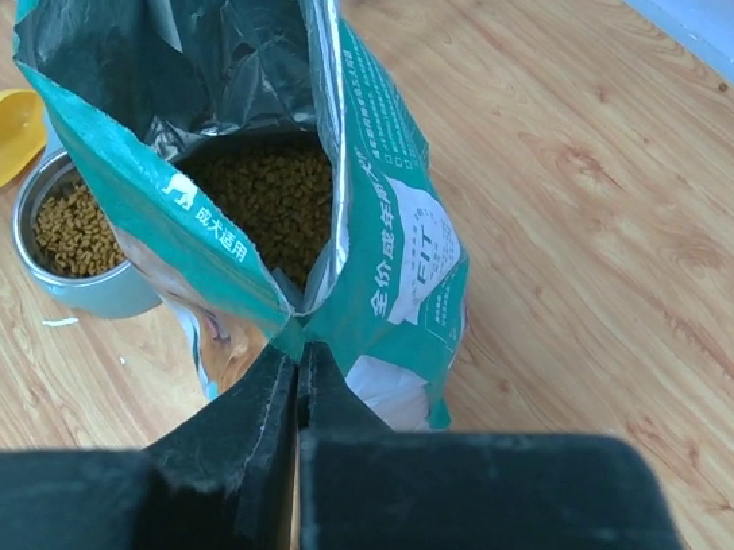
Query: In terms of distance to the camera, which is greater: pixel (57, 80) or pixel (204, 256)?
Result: pixel (57, 80)
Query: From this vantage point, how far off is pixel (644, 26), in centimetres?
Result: 55.7
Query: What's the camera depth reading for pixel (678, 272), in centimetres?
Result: 48.4
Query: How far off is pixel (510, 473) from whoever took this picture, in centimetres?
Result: 3.3
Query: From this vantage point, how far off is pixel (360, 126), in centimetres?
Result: 17.4
